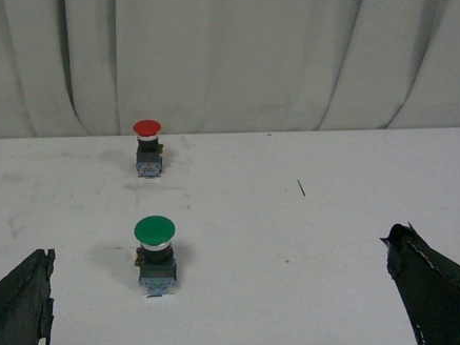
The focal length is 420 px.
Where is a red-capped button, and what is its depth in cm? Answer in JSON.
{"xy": [145, 128], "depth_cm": 56.6}
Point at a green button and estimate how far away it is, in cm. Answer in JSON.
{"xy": [155, 230], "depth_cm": 38.2}
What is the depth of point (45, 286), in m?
0.098
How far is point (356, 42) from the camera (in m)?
0.594
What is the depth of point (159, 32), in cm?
58.7
